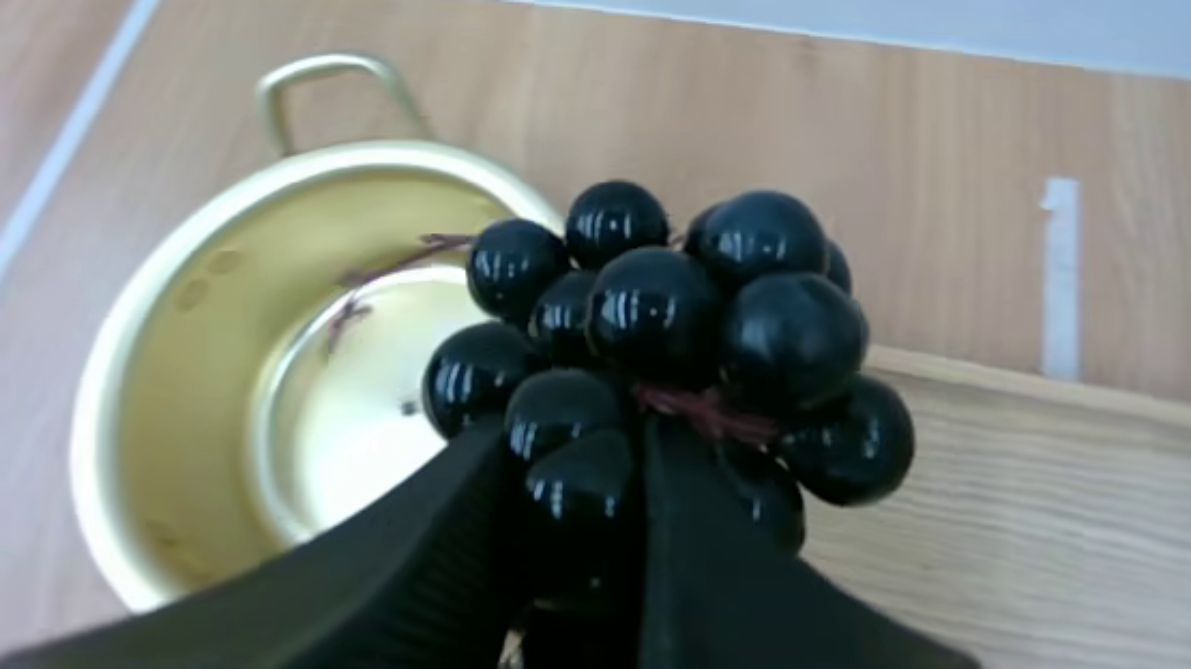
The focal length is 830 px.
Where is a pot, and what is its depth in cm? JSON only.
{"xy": [250, 410], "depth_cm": 31.2}
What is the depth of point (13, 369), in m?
0.342
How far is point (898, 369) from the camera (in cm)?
28.6
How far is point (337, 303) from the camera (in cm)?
33.4
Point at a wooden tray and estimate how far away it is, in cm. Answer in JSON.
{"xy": [1097, 539], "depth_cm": 27.1}
